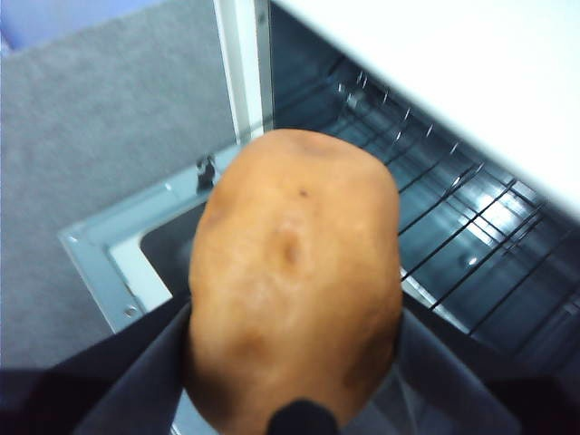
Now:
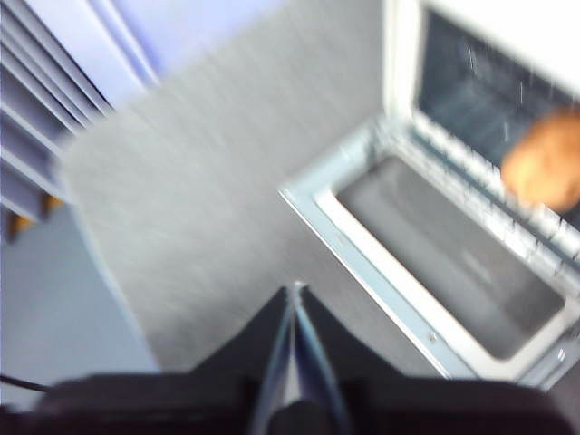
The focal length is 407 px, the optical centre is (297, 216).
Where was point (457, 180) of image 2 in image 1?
hidden
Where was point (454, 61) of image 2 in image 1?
[321, 85]
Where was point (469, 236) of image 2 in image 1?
hidden
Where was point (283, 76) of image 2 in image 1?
[124, 84]
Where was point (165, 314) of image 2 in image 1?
out of view
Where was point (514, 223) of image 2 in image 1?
hidden
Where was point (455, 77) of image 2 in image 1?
[323, 106]
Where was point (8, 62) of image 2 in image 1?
out of view
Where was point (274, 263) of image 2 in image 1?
[43, 340]
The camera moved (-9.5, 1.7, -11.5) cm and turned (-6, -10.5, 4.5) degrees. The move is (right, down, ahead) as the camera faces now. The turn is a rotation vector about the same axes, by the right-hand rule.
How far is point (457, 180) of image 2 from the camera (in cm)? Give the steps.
Match in image 1: hidden, so can't triangulate
Estimated depth ≈ 42.5 cm
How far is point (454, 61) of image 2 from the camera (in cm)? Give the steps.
Match in image 1: (321, 85)
Lens distortion: small
Corrected for the turn = (321, 85) rotated by (6, 10.5, -4.5) degrees = (387, 27)
Shift in x = 387 - 454 = -67 px
Pixels from centre = 387 - 297 = 90 px
Depth = (focal length × move right - pixels from centre × move ahead) / shift = (407 × (-9.5) - 90 × (-11.5)) / (-67) = (-3866.5 - (-1035)) / (-67) = -2831.5 / (-67) = 42.3 cm
